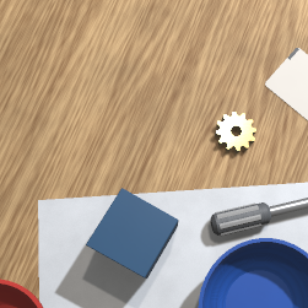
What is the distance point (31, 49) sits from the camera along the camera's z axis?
450 millimetres

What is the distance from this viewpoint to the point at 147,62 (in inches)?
17.52

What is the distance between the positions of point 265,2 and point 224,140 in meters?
0.153

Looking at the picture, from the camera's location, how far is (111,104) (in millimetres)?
435

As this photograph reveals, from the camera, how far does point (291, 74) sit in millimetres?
438

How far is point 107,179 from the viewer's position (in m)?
0.417

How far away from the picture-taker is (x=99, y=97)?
0.437 meters

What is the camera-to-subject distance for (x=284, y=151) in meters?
0.419

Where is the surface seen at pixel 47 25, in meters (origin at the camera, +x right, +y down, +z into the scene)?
(-0.094, -0.116, 0.456)

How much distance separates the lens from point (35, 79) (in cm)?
44.3

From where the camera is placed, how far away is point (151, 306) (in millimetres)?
387

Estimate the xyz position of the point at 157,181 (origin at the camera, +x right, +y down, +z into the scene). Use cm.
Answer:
(0.4, 2.5, 41.5)

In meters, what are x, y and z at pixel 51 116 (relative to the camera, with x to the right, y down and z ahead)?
(-0.086, -0.031, 0.433)
